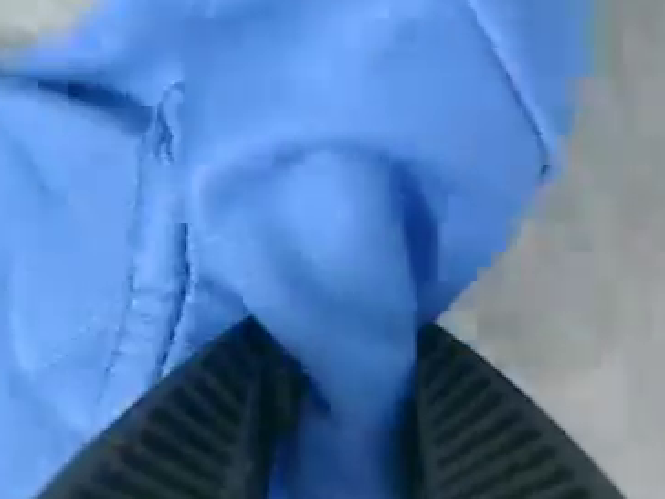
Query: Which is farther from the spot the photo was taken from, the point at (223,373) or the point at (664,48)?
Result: point at (664,48)
